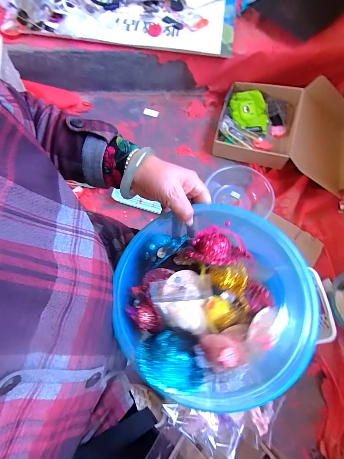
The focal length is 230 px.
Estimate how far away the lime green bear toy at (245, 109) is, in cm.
92.7
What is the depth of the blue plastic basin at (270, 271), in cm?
28.5
